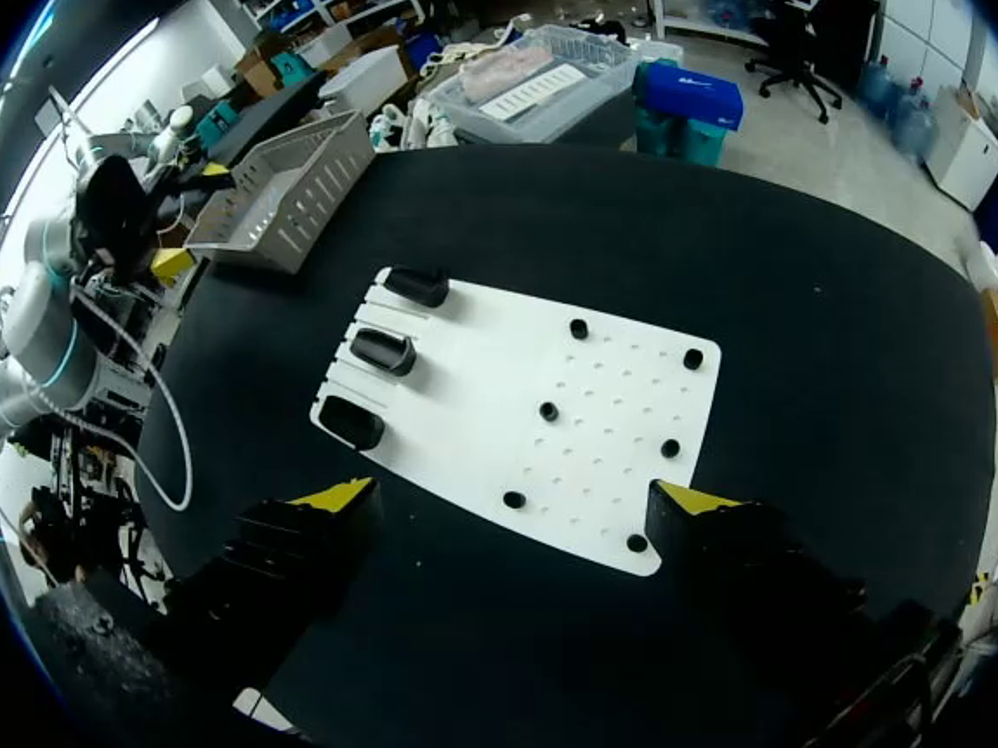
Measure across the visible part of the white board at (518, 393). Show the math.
Real size ~ 16.0 cm
Endpoints: (475, 516), (551, 301)
Apparent size = sqrt((551 - 475)**2 + (516 - 301)**2) = 228 px
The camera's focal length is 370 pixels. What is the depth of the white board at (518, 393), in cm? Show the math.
Distance = focal length * real size / apparent size = 370 * 16.0 / 228 = 26.0 cm
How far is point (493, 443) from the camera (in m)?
0.237
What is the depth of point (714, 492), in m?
0.194
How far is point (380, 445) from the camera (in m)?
0.258
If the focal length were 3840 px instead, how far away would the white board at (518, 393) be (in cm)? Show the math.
Distance = focal length * real size / apparent size = 3840 * 16.0 / 228 = 269.5 cm
